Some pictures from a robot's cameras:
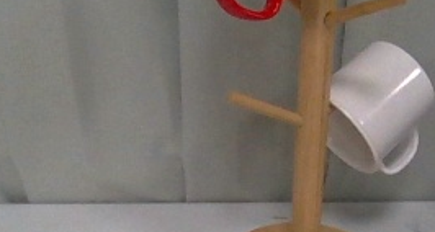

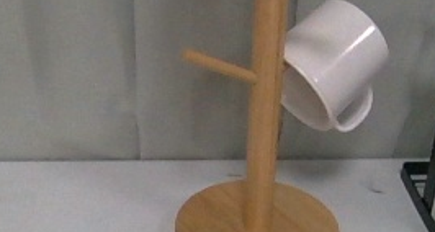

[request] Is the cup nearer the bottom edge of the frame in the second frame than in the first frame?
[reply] no
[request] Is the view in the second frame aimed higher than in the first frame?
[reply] no
